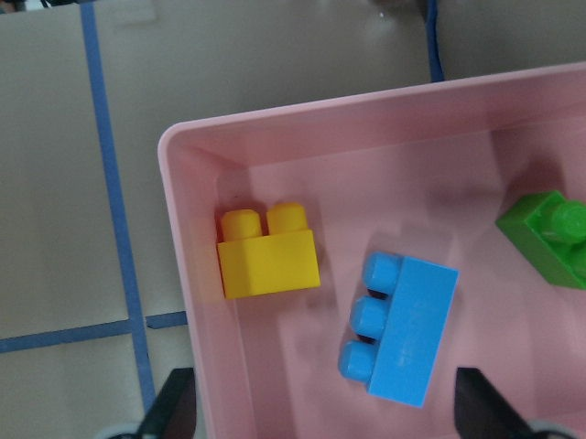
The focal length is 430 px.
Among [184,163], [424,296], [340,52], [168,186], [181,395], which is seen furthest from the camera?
[340,52]

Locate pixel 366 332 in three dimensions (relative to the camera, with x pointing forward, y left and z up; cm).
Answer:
(28.1, -4.3, -7.5)

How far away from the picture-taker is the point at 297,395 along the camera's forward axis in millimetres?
315

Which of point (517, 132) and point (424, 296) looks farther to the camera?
point (517, 132)

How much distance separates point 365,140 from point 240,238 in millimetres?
105

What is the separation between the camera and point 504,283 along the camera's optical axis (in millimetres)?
313

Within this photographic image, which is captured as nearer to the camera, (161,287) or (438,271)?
(438,271)

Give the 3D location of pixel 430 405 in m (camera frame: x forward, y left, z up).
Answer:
(0.319, -0.097, -0.140)

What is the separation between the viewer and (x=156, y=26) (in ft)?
0.984

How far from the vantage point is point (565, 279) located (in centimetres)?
29.2

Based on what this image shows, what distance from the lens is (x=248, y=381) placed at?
1.018ft

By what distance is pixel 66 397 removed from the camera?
31.3 cm

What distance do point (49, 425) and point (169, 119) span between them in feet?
0.793

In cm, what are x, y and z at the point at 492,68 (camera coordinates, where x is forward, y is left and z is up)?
(30.8, -13.8, 10.9)

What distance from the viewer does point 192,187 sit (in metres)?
0.243

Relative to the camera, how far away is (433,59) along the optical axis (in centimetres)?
30.7

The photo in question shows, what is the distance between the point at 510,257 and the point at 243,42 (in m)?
0.247

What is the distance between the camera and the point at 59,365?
313 mm

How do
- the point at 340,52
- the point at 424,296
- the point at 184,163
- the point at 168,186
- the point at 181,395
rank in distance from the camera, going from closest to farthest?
the point at 181,395
the point at 168,186
the point at 184,163
the point at 424,296
the point at 340,52

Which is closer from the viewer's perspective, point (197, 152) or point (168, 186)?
point (168, 186)

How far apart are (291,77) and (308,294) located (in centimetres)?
15.6

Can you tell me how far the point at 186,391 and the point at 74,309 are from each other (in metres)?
0.228

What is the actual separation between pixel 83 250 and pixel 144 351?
0.283ft
